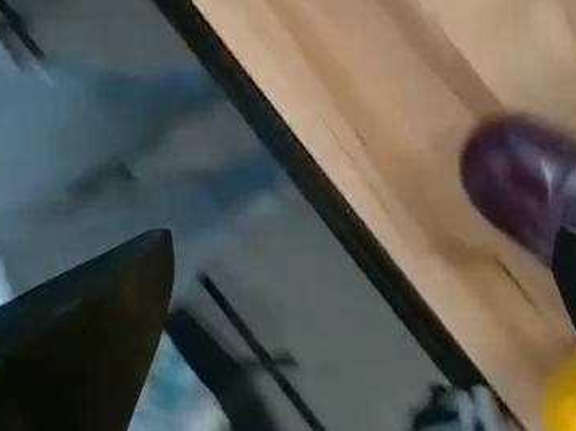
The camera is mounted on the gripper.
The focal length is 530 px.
### What is the remaining forward travel for the fingers to reach the purple eggplant near (x=573, y=199)?
Roughly 6 centimeters.

### Checking alignment with the purple eggplant near (x=573, y=199): does the arm go left or right?
Right.

